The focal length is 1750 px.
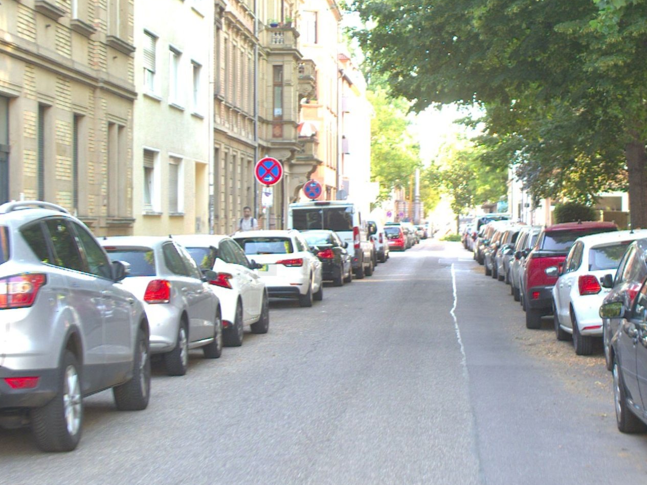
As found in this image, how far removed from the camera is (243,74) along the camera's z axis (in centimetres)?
5536

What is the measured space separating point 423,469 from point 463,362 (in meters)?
8.38

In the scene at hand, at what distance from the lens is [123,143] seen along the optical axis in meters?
35.1

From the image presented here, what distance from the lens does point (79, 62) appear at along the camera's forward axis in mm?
31032

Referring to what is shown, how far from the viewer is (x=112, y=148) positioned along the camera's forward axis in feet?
113

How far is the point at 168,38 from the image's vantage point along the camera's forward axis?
40629 mm

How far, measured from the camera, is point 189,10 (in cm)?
4315

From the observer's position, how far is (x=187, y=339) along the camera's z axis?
17.6m

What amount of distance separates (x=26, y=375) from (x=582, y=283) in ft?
39.1

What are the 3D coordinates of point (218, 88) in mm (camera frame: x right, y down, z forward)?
(-2930, -4275, 48774)

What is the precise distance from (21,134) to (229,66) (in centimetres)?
2198

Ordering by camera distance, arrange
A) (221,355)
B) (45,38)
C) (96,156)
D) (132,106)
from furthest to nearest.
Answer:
(132,106), (96,156), (45,38), (221,355)

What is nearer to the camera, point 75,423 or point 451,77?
point 75,423

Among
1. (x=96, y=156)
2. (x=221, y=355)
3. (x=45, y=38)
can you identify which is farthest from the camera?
(x=96, y=156)

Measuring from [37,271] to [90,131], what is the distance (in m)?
21.4

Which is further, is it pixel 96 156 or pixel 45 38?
pixel 96 156

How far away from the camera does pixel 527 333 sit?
24.1m

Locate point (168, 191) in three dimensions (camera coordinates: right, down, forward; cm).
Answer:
(-367, -119, 4147)

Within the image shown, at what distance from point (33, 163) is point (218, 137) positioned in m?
20.1

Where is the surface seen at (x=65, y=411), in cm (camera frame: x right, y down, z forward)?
(-171, 111, 1155)

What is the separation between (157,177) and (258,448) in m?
27.2

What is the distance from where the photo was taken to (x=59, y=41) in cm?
2989
